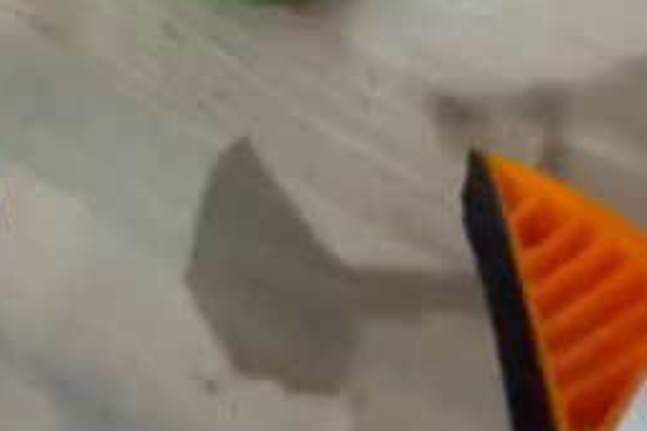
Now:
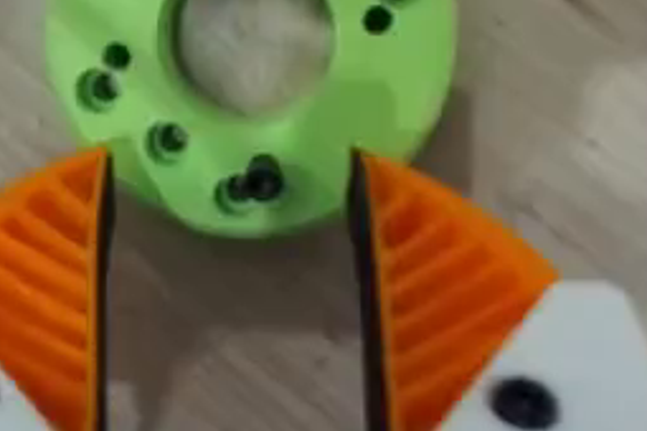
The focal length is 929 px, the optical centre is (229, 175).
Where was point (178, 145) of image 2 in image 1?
out of view
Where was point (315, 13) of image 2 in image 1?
out of view
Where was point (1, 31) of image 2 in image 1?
out of view
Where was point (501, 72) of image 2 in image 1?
out of view
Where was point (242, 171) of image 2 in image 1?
out of view
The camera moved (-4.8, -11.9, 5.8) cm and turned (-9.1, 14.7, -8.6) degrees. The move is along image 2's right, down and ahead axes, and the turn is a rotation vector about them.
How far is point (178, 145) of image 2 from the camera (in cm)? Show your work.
In image 1: out of view, so can't triangulate
Depth by eye: about 21.3 cm
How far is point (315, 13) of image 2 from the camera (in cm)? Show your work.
In image 1: out of view, so can't triangulate
Depth by eye: about 21.7 cm
